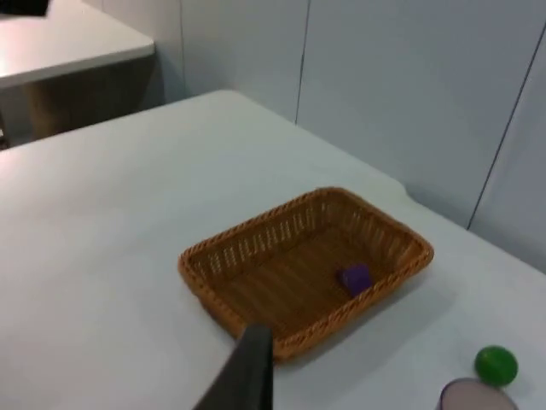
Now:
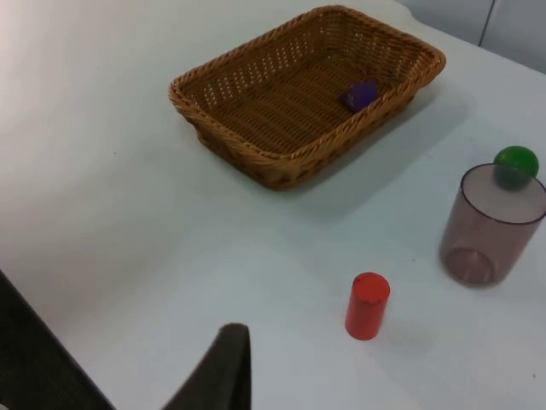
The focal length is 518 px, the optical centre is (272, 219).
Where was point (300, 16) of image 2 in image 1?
[305, 195]
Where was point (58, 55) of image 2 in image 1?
[81, 206]
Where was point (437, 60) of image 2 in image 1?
[425, 252]
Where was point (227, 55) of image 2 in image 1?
[235, 228]
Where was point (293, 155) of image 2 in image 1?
[286, 342]
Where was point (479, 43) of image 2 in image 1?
[468, 226]
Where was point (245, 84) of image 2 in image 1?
[249, 253]
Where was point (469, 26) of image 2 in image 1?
[460, 208]
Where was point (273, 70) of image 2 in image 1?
[276, 241]
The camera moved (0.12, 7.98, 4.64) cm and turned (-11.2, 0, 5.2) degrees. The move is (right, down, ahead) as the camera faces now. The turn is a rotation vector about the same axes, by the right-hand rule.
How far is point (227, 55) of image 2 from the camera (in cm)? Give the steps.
In image 1: (235, 228)
Lens distortion: small
Corrected for the turn = (235, 228) rotated by (11.2, 0, -5.2) degrees = (231, 129)
Shift in y = 129 - 55 = 74 px
Pixels from centre = 129 - 219 = -90 px
Depth = (focal length * move down - pixels from centre * move ahead) / shift = (518 * 7.98 - (-90) * 4.64) / 74 = (4133.64 - (-417.6)) / 74 = 4551.24 / 74 = 61.5 cm
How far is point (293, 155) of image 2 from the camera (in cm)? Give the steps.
In image 1: (286, 342)
Lens distortion: small
Corrected for the turn = (286, 342) rotated by (11.2, 0, -5.2) degrees = (292, 237)
Shift in y = 237 - 155 = 82 px
Pixels from centre = 237 - 219 = 18 px
Depth = (focal length * move down - pixels from centre * move ahead) / shift = (518 * 7.98 - 18 * 4.64) / 82 = (4133.64 - 83.52) / 82 = 4050.12 / 82 = 49.4 cm
